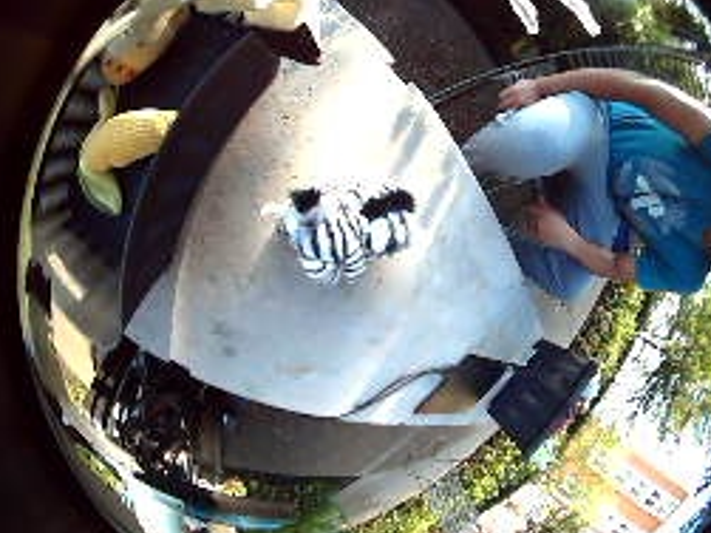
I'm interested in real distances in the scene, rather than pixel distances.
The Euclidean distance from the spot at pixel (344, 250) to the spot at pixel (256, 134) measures 17.9 cm.
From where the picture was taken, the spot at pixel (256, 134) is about 22.4 cm away.
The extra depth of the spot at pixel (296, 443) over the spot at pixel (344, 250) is 96.9 cm.
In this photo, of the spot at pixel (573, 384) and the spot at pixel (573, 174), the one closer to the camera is the spot at pixel (573, 174).
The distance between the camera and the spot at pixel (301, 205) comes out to 17.9 cm.
